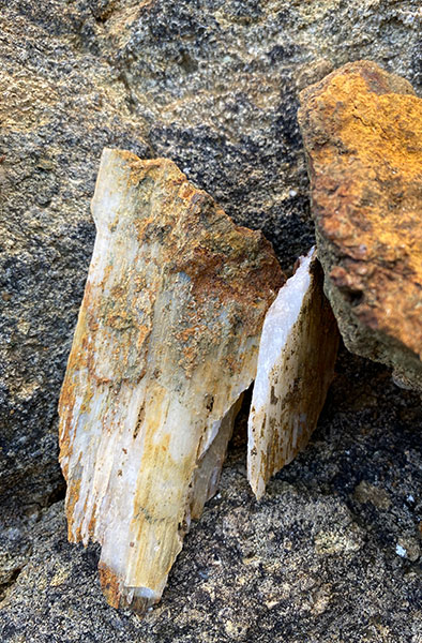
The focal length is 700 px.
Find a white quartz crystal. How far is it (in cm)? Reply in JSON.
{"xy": [290, 373], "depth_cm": 17.5}
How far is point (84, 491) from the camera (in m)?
0.178
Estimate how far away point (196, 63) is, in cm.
19.5
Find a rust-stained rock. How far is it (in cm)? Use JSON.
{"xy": [155, 368], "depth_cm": 17.3}
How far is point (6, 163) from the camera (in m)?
0.184
